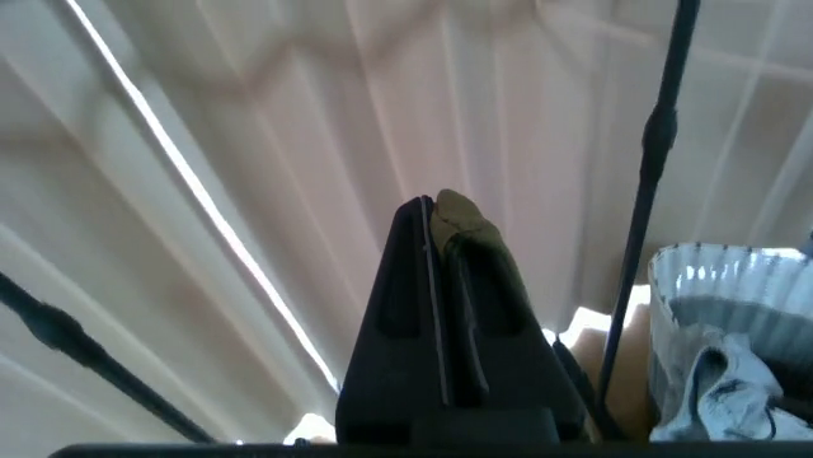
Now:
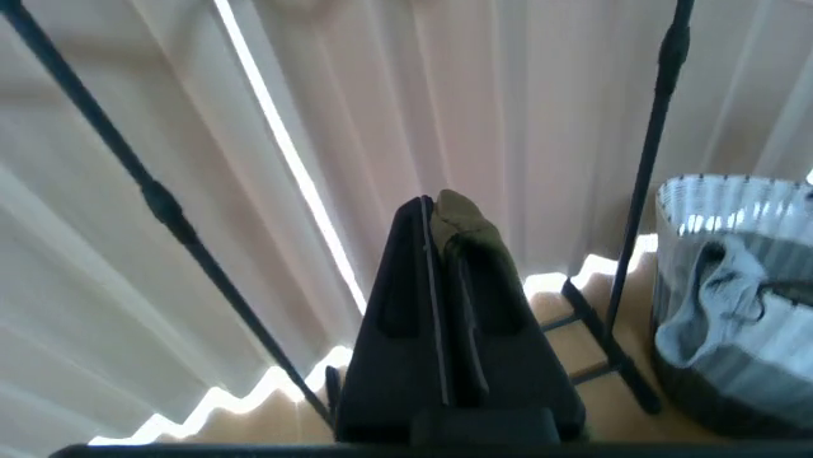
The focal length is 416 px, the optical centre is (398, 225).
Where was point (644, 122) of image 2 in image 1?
[634, 182]
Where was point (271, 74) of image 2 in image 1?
[196, 160]
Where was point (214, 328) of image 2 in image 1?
hidden
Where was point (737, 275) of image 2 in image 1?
[742, 385]
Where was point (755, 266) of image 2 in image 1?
[763, 373]
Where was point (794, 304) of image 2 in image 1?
[809, 427]
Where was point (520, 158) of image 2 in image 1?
[497, 225]
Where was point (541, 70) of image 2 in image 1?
[516, 135]
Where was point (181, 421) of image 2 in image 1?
out of view
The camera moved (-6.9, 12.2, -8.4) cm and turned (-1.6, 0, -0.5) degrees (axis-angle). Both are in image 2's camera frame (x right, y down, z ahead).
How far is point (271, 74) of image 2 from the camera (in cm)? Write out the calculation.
Same point in image 1: (196, 160)
Lens distortion: small
With the camera's turn undone = (196, 160) rotated by (1.6, 0, 0.5) degrees = (196, 146)
Parallax in x = 196 - 271 = -75 px
Pixels from centre = 196 - 398 = -202 px
Depth = (focal length * move right - pixels from centre * move ahead) / parallax = (416 * (-6.9) - (-202) * (-8.4)) / (-75) = (-2870.4 - 1696.8) / (-75) = -4567.2 / (-75) = 60.9 cm
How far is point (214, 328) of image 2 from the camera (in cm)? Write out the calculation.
Same point in image 1: hidden, so can't triangulate
Depth ≈ 98.4 cm
